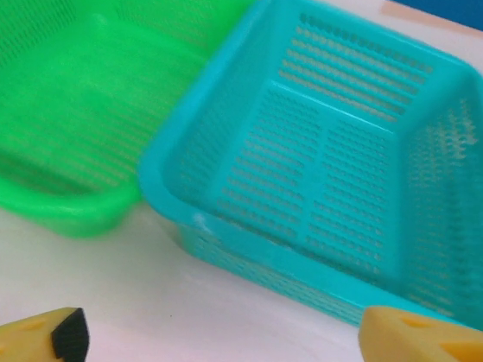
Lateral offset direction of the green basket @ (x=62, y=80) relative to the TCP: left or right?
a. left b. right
a. left
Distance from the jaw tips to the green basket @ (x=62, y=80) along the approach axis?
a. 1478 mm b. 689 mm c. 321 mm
c. 321 mm
